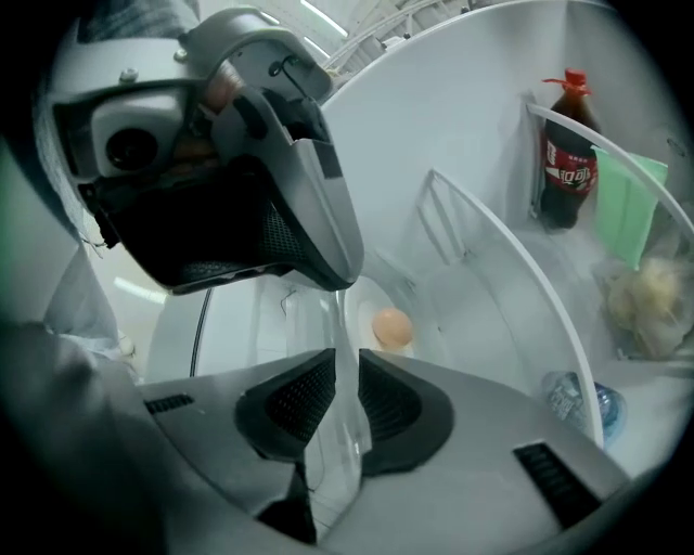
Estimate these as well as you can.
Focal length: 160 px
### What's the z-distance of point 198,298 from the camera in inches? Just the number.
8.4

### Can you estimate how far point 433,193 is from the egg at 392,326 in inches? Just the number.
8.0

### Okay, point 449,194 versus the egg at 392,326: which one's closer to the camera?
egg at 392,326

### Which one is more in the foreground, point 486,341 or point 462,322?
point 486,341

